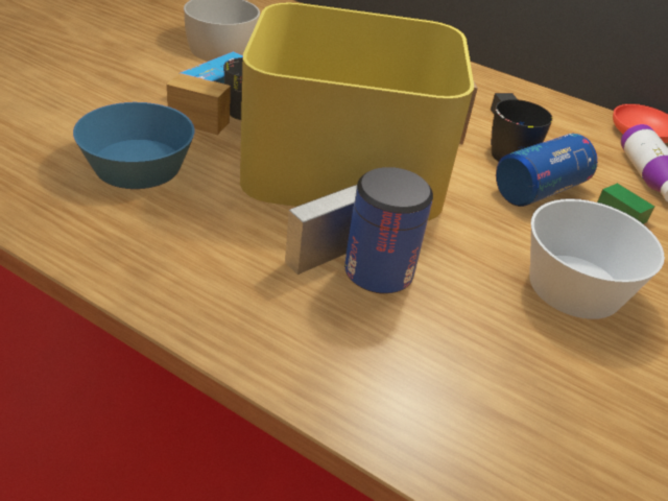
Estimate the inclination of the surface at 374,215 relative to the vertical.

around 0 deg

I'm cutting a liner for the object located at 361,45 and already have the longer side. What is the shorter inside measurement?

around 20.3 centimetres

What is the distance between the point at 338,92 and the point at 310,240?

around 15.6 centimetres

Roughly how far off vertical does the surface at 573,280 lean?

around 14 deg

